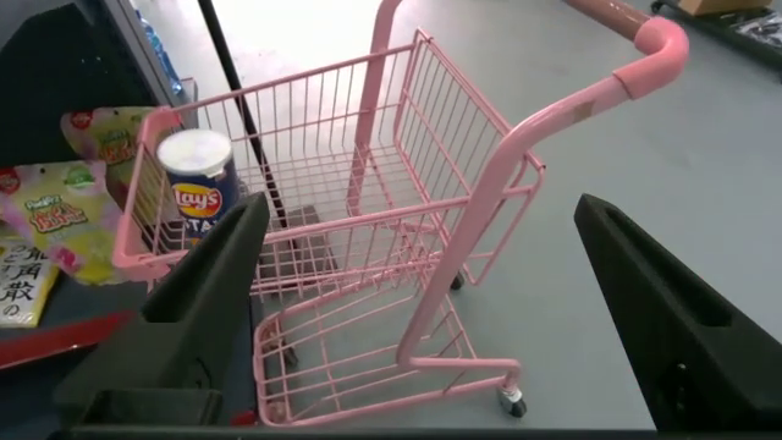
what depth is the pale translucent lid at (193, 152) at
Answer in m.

~0.393 m

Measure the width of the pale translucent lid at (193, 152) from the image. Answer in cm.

~6.9 cm

